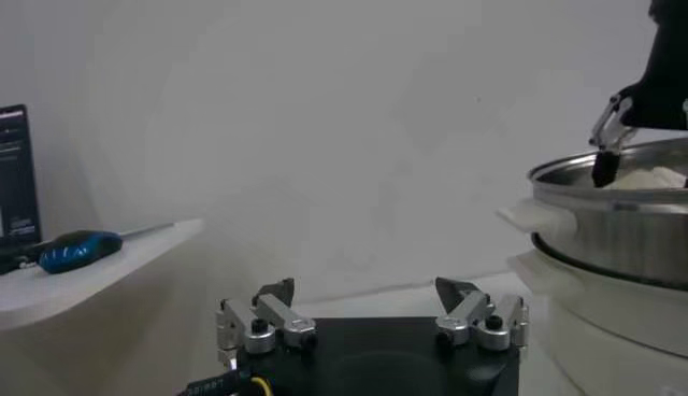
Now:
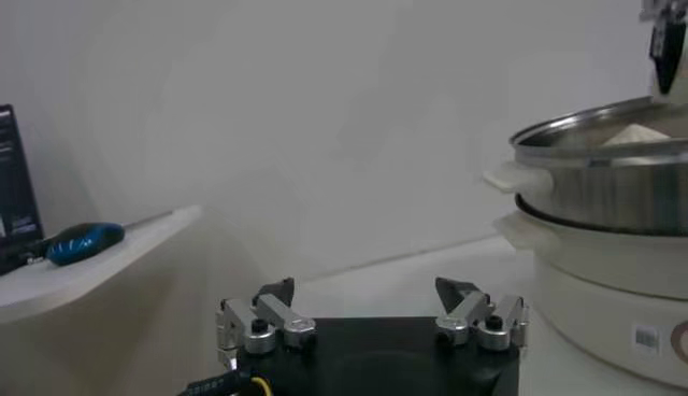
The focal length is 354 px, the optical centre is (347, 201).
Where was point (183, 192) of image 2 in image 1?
[187, 203]
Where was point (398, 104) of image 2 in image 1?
[411, 130]
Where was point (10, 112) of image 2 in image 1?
[22, 112]
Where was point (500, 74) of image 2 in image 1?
[516, 106]
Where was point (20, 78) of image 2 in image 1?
[37, 79]
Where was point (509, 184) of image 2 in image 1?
[526, 222]
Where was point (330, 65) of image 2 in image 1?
[345, 86]
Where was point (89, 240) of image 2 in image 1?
[84, 249]
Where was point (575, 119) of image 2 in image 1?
[597, 158]
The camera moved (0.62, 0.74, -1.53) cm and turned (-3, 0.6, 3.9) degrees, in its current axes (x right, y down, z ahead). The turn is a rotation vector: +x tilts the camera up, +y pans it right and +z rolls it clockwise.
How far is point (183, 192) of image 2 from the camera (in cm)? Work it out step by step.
In image 1: (187, 203)
Lens distortion: small
Without the rotation = (187, 203) rotated by (3, -0.6, -3.9) degrees = (182, 195)
Parallax in y = 195 − 192 = 3 px, too small to triangulate
Depth ≈ 67.4 cm
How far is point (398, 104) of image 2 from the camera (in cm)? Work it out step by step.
In image 1: (411, 130)
Lens distortion: small
Without the rotation = (411, 130) rotated by (3, -0.6, -3.9) degrees = (402, 107)
Parallax in x = 402 − 398 = 4 px, too small to triangulate
Depth ≈ 63.5 cm
